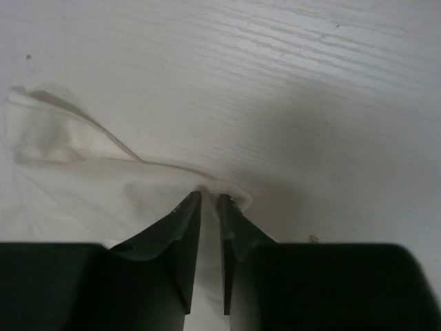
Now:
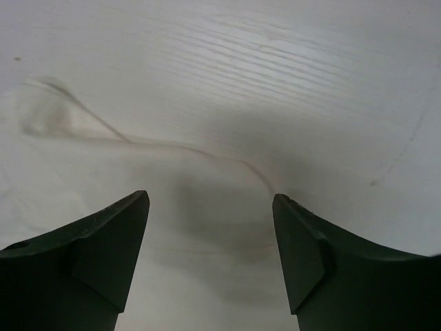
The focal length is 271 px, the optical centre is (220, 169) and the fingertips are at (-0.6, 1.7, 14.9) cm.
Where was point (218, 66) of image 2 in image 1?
[264, 63]
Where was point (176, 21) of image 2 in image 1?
[211, 5]
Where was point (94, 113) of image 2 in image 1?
[105, 127]
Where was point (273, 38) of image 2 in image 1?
[341, 24]
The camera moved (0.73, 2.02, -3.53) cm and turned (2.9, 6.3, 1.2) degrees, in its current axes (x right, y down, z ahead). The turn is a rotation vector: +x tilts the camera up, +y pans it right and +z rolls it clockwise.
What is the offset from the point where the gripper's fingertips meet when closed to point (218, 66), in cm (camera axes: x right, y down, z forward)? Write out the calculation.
In image 1: (264, 63)
Lens distortion: small
Without the rotation = (264, 63) rotated by (-2.9, -6.3, -1.2) degrees = (231, 79)
Shift in x = 231 − 218 = 13 px
Pixels from centre = 231 − 220 = 11 px
Depth = (focal length × move right − pixels from centre × move ahead) ÷ shift = (271 × 0.73 − 11 × (-3.53)) ÷ 13 = (197.83 − (-38.83)) ÷ 13 = 236.66 ÷ 13 = 18.2 cm
Right of the camera = (x − centre x) × depth ÷ focal length = (218 − 220) × 18.2 ÷ 271 = -0.1 cm
Down from the camera = (y − centre y) × depth ÷ focal length = (66 − 169) × 18.2 ÷ 271 = -6.9 cm
From the fingertips = (right, down, depth) − fingertips = (-0.1, -6.9, 18.2) − (-0.6, 1.7, 14.9) = (0.5, -8.6, 3.3) cm
Is that point where the fingertips would close? no
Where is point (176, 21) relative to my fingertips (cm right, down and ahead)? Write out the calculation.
In image 1: (211, 5)
Lens distortion: small
Without the rotation = (211, 5) rotated by (-2.9, -6.3, -1.2) degrees = (178, 22)
Shift in x = 178 − 176 = 2 px, too small to triangulate
Depth ≈ 17.2 cm
Right of the camera ≈ -2.9 cm
Down from the camera ≈ -9.5 cm
From the fingertips = (right, down, depth) − fingertips = (-2.9, -9.5, 17.2) − (-0.6, 1.7, 14.9) = (-2.3, -11.2, 2.3) cm
Is that point where the fingertips would close? no
